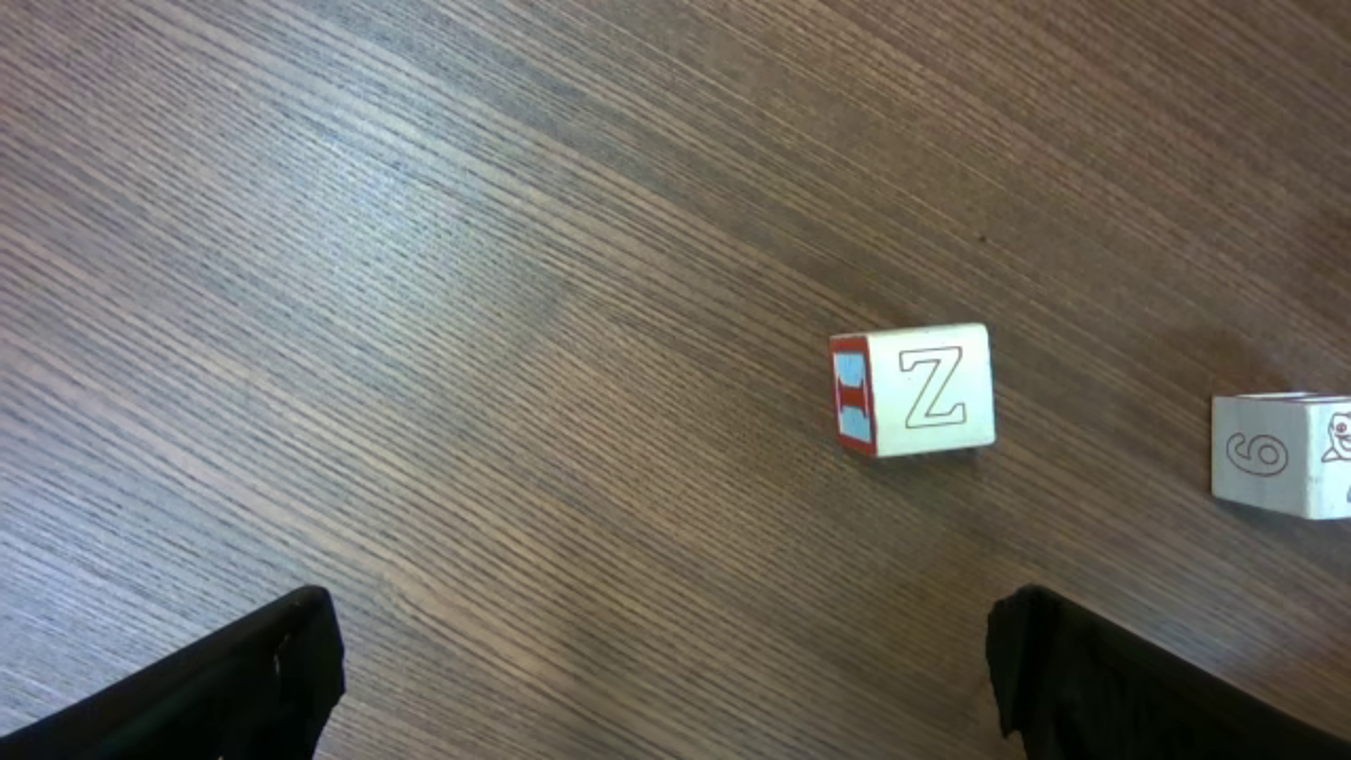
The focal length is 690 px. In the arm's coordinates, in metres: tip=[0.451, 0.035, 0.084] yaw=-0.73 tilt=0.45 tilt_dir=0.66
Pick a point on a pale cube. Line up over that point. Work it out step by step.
Pale cube: at (912, 372)
Going straight down, the gripper lands at: (645, 498)
Offset right in the picture ≈ 0.062 m
Offset up in the picture ≈ 0.036 m
Picture right, in the arm's axes = (cos(yaw), sin(yaw)) = (cos(-0.73), sin(-0.73)) = (0.745, -0.667)
Picture up, in the arm's axes = (-sin(yaw), cos(yaw)) = (0.667, 0.745)
Move = offset right · picture right + offset up · picture up = 0.062 · (0.745, -0.667) + 0.036 · (0.667, 0.745) = (0.070, -0.015) m
Goal = tip + move = (0.451, 0.035) + (0.070, -0.015) = (0.521, 0.020) m
Length of the move = √(0.070² + (-0.015)²) = 0.072 m
Lined up already (within 0.02 m)? 0.072 ≥ 0.02, so no
